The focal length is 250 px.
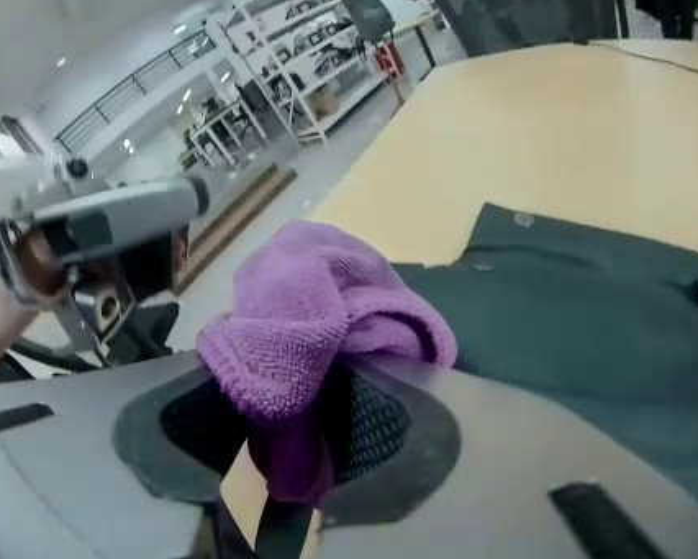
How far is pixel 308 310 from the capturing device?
88mm

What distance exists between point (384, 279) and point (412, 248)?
0.176 metres

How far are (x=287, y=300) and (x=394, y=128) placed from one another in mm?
509

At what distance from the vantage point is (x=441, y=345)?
0.346 feet

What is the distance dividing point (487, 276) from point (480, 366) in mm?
73

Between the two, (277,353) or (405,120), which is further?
(405,120)

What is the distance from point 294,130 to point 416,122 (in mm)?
3296

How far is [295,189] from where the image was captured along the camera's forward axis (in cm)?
237.7

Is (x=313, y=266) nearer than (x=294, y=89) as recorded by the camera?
Yes

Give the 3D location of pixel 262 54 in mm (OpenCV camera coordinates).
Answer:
(-947, -2740, 2110)

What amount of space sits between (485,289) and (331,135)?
10.641 ft

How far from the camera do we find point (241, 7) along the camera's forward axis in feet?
4.766

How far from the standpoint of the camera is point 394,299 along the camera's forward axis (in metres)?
0.101

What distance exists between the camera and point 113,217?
3.23 inches

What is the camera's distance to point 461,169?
30.9cm

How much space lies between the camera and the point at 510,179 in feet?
0.860

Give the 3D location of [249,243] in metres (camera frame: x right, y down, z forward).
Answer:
(-0.916, -0.318, 2.147)

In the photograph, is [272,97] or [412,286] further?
[272,97]

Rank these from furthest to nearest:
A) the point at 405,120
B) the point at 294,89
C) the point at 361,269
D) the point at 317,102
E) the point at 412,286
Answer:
the point at 317,102, the point at 294,89, the point at 405,120, the point at 412,286, the point at 361,269

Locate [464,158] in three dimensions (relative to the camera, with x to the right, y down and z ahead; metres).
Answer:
(0.171, -0.162, 0.318)

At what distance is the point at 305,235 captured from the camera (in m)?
0.112

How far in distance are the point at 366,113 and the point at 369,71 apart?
55.40 inches

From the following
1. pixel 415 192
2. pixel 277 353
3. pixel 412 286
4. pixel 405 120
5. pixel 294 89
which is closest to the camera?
pixel 277 353
